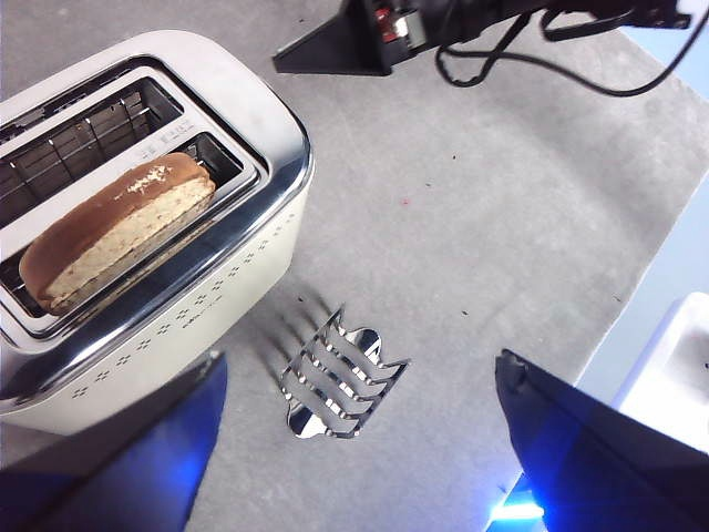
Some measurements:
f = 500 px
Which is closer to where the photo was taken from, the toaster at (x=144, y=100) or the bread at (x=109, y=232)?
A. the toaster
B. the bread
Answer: B
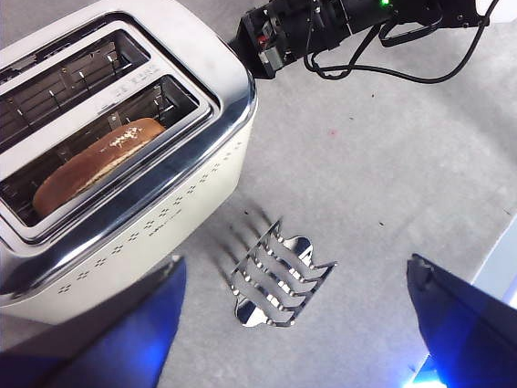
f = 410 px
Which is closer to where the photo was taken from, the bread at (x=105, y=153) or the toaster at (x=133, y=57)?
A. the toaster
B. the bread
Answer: B
